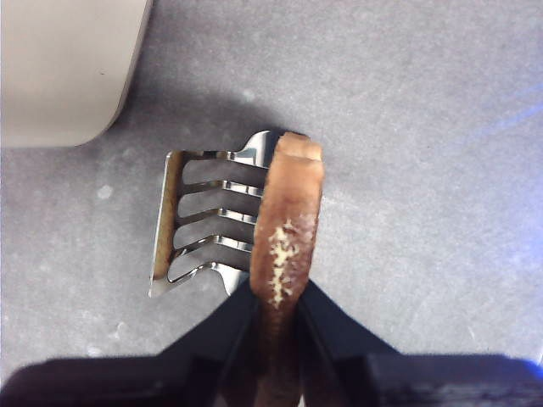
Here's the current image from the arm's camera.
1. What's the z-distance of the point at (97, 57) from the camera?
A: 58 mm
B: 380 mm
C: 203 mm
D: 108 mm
C
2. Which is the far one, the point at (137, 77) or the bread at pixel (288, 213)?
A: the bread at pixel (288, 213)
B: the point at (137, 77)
B
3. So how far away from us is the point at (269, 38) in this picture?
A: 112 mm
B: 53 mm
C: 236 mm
C
